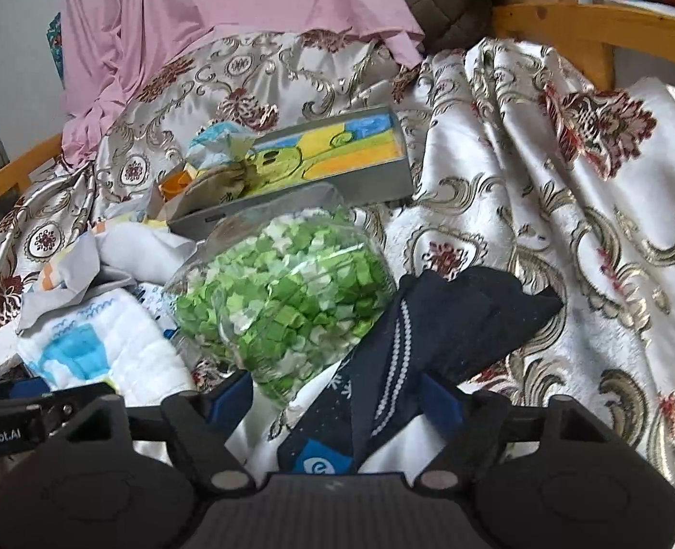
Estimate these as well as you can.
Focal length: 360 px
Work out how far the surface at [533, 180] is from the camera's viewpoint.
8.4 in

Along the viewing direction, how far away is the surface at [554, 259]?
7.5 in

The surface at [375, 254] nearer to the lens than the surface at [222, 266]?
yes

